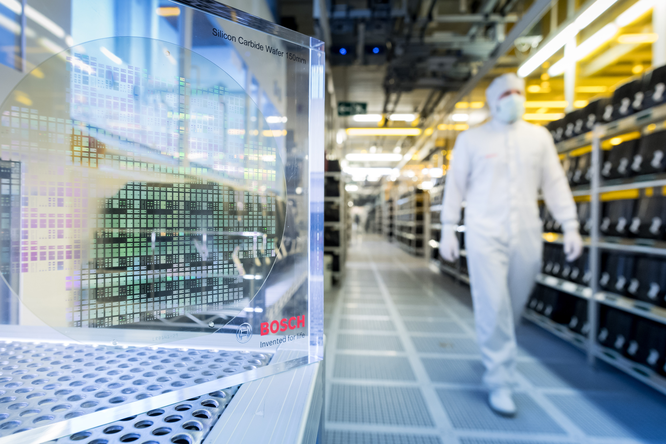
[request] Distance from camera to the perforated floor panel near x=373, y=367: does it exceed 5 m? True or false?
[reply] False
[request] How much distance separates the camera from the shelf upright post near x=593, y=245 in metres?
[reply] The distance between the lens and the shelf upright post near x=593, y=245 is 2.7 m.
[request] how far away is the worker in white cleanroom suit near x=503, y=223 from the camera in this shot
Measure in metres.
[reply] The range from the camera to the worker in white cleanroom suit near x=503, y=223 is 2.2 m.
